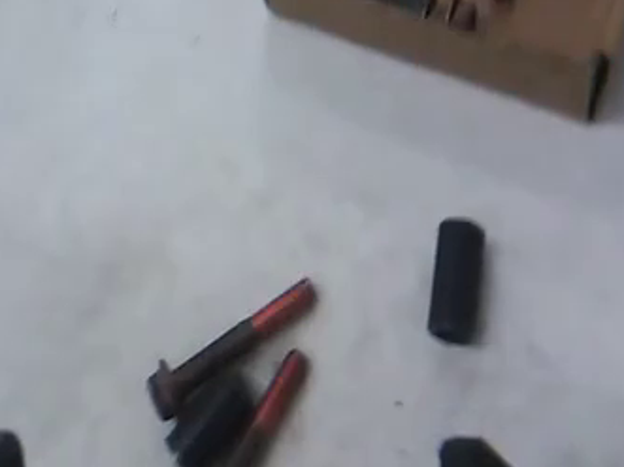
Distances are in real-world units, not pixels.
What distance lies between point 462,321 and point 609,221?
0.061 metres

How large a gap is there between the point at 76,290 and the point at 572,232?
7.45 inches

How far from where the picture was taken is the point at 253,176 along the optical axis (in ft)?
1.195

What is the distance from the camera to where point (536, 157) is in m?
0.331

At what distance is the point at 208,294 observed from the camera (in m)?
0.351

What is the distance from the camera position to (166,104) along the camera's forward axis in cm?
38.5

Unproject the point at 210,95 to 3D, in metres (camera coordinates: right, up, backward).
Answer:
(-0.042, 0.058, -0.381)

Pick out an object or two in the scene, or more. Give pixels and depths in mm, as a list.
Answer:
- bolts (234,345): 322 mm

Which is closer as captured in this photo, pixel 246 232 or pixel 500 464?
pixel 500 464

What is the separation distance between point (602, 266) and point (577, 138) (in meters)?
0.046

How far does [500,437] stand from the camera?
1.007 ft

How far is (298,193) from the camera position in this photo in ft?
1.171

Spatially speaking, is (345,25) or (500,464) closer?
(500,464)

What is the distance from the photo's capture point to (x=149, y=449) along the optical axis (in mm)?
337

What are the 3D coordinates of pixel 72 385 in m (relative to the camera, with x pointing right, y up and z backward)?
(-0.092, -0.058, -0.353)

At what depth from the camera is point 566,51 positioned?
329mm

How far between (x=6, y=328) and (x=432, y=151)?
0.598ft
